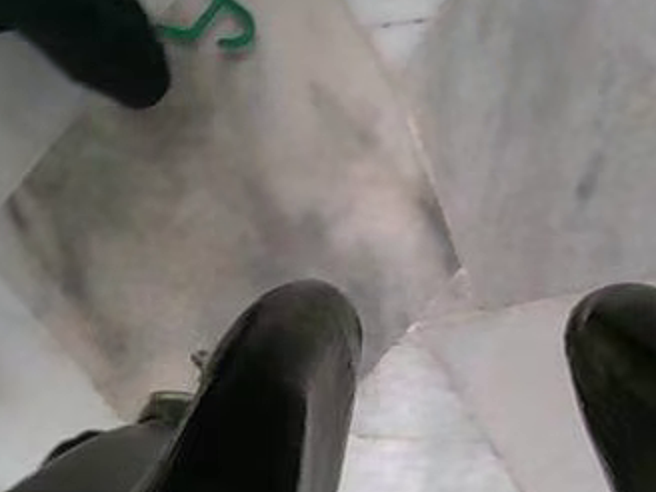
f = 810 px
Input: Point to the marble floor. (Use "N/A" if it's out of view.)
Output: (309, 151)
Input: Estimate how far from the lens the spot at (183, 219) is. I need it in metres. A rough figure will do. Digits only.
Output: 0.65
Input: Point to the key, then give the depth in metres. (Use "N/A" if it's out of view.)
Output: N/A
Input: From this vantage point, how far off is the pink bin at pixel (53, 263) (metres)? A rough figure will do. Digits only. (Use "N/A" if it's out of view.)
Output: N/A
